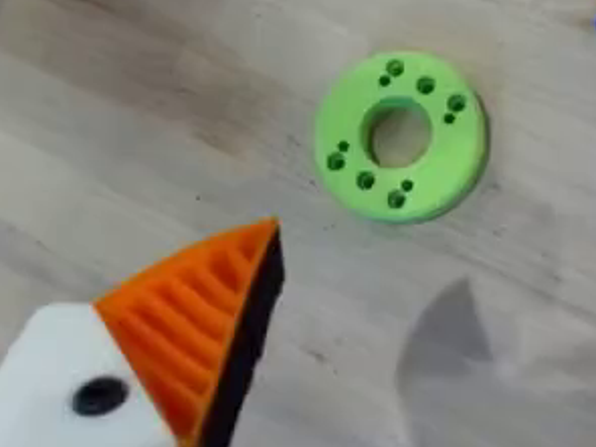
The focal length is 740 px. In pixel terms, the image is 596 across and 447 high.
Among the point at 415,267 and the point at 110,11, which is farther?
the point at 110,11

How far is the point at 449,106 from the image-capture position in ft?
1.210

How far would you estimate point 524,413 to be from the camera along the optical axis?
35.0cm

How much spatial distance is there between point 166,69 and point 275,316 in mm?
161

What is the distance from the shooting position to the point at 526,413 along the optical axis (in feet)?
1.146

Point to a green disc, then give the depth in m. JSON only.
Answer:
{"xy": [401, 136], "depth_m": 0.389}

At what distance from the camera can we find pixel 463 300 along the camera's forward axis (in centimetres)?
36.8

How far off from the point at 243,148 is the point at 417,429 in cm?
18.0

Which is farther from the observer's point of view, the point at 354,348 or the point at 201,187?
the point at 201,187

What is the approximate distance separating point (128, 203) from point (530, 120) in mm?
231

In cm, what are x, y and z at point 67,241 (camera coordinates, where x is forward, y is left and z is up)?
(45.5, 13.0, -1.0)

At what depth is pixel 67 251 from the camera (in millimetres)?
454

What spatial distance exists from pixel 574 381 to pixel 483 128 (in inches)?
5.20

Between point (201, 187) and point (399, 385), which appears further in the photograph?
point (201, 187)

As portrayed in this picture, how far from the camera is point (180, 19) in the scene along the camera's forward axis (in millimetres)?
451

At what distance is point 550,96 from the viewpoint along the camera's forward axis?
14.42 inches

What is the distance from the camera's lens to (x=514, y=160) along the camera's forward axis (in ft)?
1.209

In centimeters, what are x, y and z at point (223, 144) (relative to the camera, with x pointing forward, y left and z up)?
(42.9, 4.1, 4.5)
